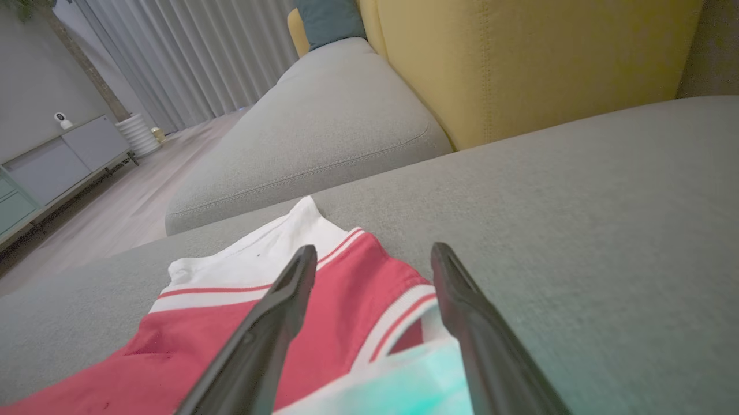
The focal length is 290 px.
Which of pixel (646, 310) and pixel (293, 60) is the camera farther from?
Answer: My answer is pixel (293, 60).
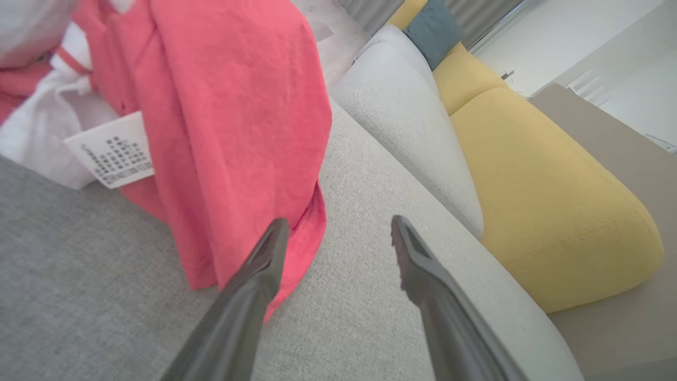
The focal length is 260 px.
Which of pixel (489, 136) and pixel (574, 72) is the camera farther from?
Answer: My answer is pixel (574, 72).
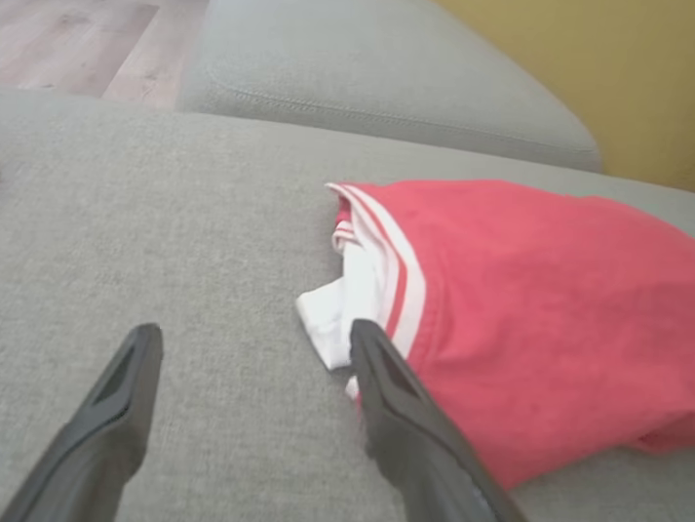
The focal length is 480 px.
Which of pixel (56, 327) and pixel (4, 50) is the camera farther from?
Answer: My answer is pixel (4, 50).
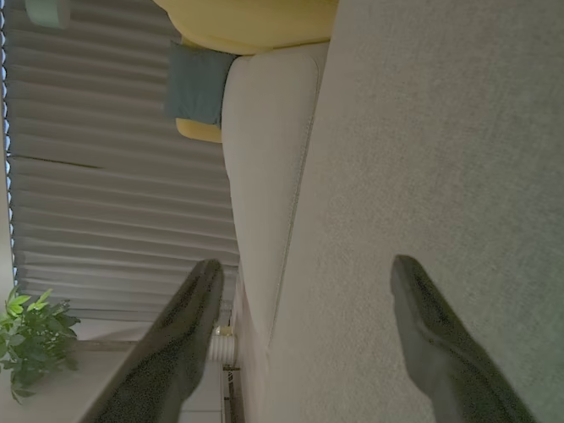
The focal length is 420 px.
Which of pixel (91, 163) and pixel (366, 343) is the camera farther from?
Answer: My answer is pixel (91, 163).
